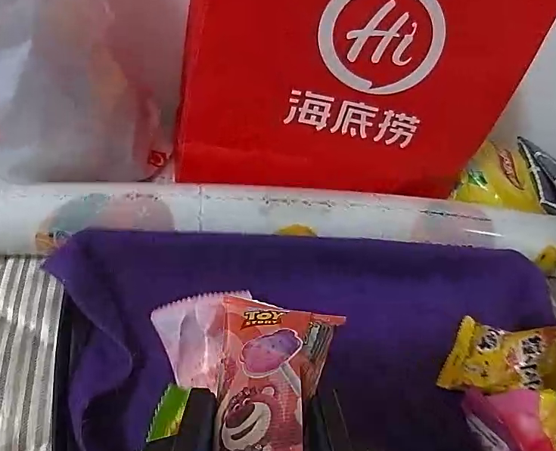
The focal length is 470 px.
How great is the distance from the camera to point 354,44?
276 mm

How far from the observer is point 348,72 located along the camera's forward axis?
0.951 ft

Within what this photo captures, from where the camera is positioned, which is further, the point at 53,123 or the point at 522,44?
the point at 522,44

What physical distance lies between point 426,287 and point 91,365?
233 mm

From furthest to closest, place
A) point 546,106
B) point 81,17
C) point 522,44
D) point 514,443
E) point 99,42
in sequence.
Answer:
1. point 546,106
2. point 522,44
3. point 99,42
4. point 81,17
5. point 514,443

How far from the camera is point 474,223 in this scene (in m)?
0.340

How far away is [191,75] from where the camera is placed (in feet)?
0.914

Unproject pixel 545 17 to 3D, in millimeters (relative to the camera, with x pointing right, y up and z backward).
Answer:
(181, 148, -258)

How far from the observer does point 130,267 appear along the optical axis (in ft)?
0.836

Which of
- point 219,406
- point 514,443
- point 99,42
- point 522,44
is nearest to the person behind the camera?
point 219,406

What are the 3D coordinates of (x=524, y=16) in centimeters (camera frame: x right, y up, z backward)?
(16.5, 14.6, -26.0)

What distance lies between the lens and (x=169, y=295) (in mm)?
264

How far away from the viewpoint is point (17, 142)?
9.40 inches

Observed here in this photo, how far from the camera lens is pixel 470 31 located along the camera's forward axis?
27.1 centimetres

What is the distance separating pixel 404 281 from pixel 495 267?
8.4 cm

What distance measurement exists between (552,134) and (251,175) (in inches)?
16.09

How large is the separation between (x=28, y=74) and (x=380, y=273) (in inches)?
9.93

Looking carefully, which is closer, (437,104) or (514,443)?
(514,443)

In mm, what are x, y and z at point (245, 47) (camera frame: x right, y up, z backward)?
(-19, 110, -270)

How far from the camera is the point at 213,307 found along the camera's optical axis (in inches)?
9.22

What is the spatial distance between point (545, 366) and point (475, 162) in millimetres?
227

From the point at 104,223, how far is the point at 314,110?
15.4 cm
